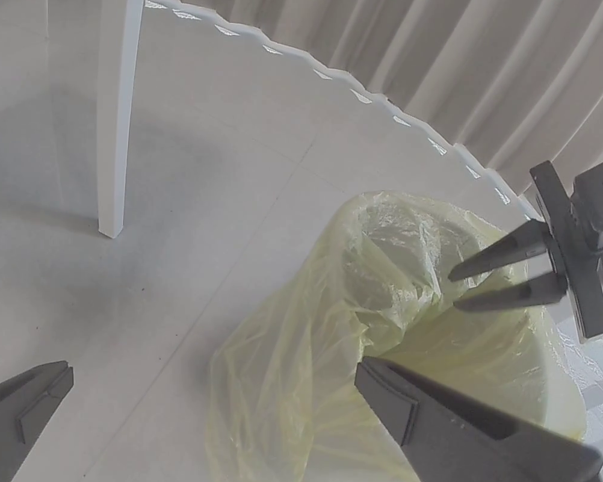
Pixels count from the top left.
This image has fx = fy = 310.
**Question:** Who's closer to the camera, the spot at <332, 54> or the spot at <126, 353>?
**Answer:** the spot at <126, 353>

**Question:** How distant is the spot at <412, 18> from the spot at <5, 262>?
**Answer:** Roughly 1303 mm.

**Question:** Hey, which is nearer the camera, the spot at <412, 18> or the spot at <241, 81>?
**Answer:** The spot at <241, 81>.

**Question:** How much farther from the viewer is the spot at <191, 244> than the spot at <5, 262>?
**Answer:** It's 162 mm deeper.

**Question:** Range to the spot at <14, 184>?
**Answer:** Roughly 324 mm.

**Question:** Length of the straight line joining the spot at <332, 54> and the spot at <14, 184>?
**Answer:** Looks like 1139 mm.

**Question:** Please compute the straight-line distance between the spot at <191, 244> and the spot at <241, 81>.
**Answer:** ~597 mm

